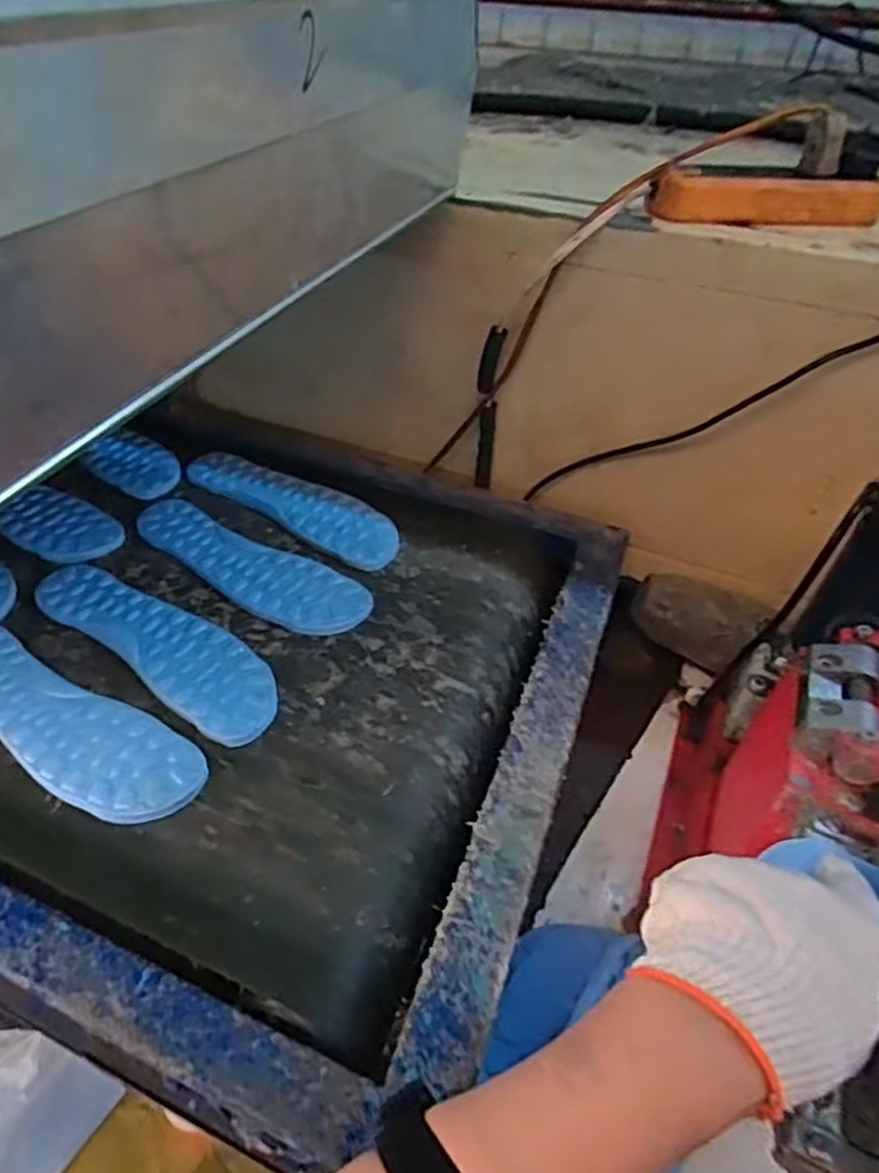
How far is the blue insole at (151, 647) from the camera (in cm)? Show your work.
Opposite edges: (61, 567), (270, 726)
Actual span ≈ 21.8 cm
Span in pixels = √((270 − 61)² + (726 − 567)²) = 263 px
Focal length ≈ 760 px
Depth = focal length × actual span ÷ span in pixels = 760 × 21.8 ÷ 263 = 63.0 cm
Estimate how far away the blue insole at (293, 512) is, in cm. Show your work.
Opposite edges: (200, 456), (396, 557)
Actual span ≈ 22.7 cm
Span in pixels = √((396 − 200)² + (557 − 456)²) = 220 px
Depth = focal length × actual span ÷ span in pixels = 760 × 22.7 ÷ 220 = 78.4 cm
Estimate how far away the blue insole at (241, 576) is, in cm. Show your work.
Opposite edges: (137, 517), (362, 622)
Actual span ≈ 23.1 cm
Span in pixels = √((362 − 137)² + (622 − 517)²) = 248 px
Depth = focal length × actual span ÷ span in pixels = 760 × 23.1 ÷ 248 = 70.8 cm
